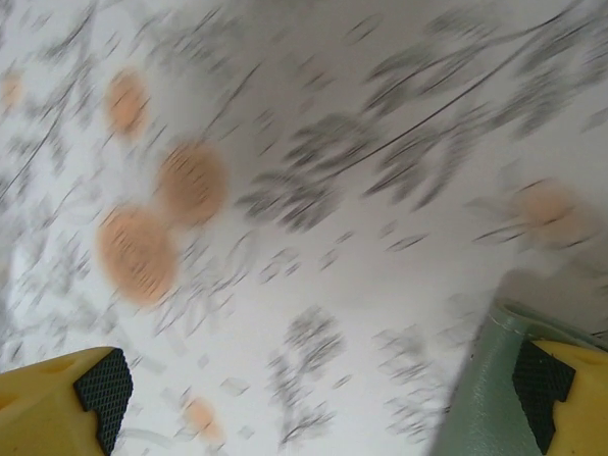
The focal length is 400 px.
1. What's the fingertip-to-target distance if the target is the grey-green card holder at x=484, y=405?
5 cm from the fingertips.
